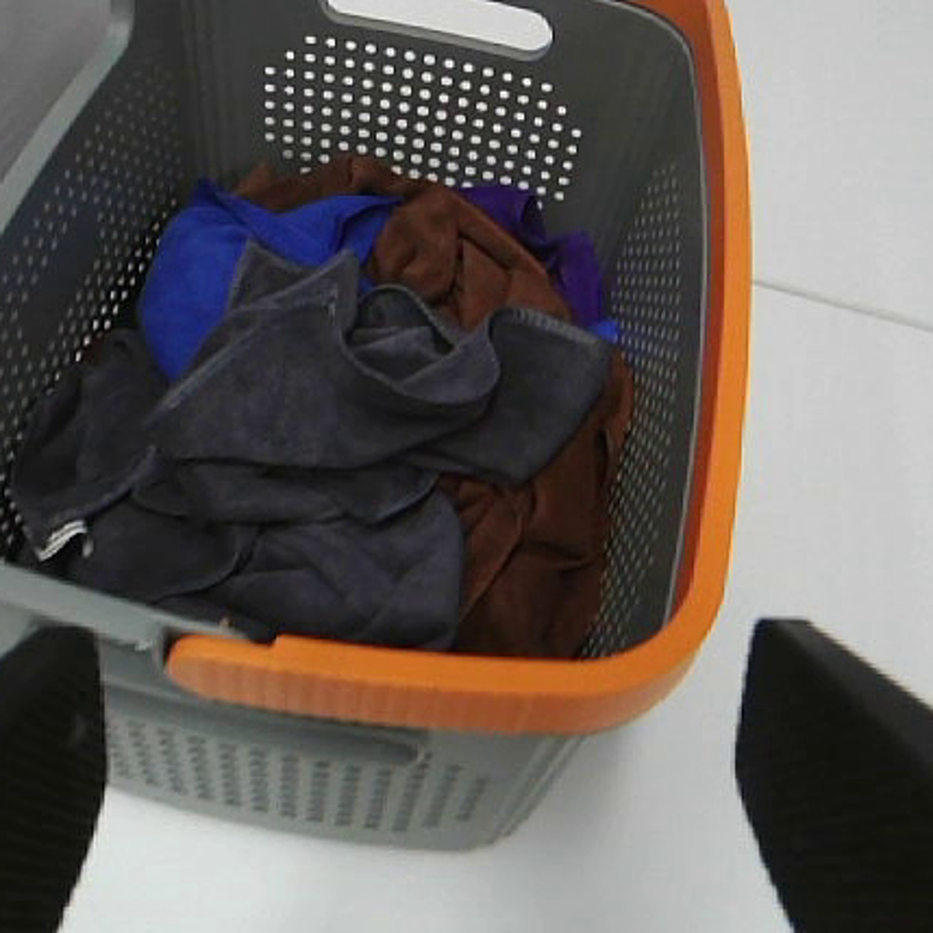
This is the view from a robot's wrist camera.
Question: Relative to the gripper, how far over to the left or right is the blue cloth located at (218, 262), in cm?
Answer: It comes to 8.9 cm to the left.

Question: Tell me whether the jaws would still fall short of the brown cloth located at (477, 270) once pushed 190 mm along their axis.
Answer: Yes.

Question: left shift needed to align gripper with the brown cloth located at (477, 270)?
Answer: No.

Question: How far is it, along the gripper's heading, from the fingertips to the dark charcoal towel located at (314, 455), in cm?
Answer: 28.9 cm or so.

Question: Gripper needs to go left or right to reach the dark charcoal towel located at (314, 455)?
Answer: For the dark charcoal towel located at (314, 455), it's left.

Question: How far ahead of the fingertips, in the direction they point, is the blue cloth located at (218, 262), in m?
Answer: Approx. 0.400 m.

